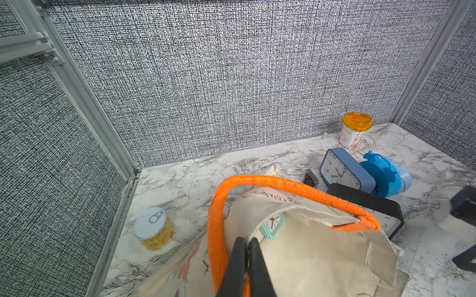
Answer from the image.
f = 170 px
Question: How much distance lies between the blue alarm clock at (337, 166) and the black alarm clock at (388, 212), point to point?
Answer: 15.3 cm

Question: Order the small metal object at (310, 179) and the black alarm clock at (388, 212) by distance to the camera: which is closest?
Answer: the black alarm clock

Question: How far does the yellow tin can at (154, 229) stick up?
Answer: 6.0 cm

